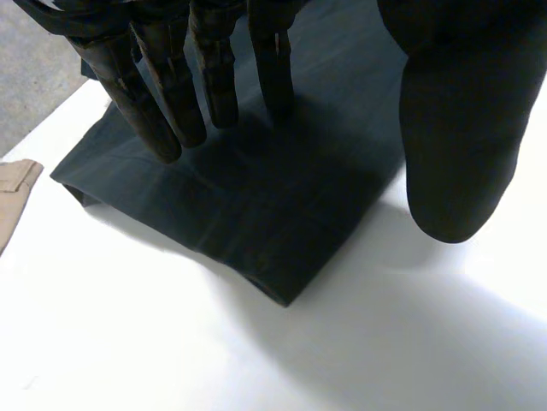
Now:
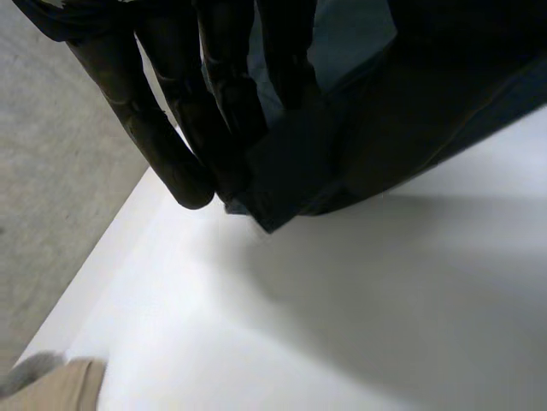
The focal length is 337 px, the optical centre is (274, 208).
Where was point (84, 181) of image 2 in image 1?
[52, 58]
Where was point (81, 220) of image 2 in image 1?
[46, 88]
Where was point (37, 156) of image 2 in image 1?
[16, 27]
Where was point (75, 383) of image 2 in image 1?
[25, 168]
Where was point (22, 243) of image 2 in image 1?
out of view
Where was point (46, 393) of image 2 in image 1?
[9, 169]
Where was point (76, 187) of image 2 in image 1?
[45, 62]
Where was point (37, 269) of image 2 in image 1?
[6, 114]
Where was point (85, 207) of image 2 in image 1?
[50, 79]
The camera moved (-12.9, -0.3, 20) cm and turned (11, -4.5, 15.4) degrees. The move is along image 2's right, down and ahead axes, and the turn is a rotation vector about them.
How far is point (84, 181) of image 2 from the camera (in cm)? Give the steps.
Same point in image 1: (52, 58)
Lens distortion: small
Corrected for the turn = (52, 58) rotated by (-11, 4.5, -15.4) degrees = (77, 188)
Shift in x = 77 − 84 = -7 px, too small to triangulate
Depth by eye ≈ 45.8 cm
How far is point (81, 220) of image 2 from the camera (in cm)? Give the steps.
Same point in image 1: (46, 88)
Lens distortion: small
Corrected for the turn = (46, 88) rotated by (-11, 4.5, -15.4) degrees = (75, 216)
Shift in x = 75 − 81 = -6 px, too small to triangulate
Depth by eye ≈ 45.9 cm
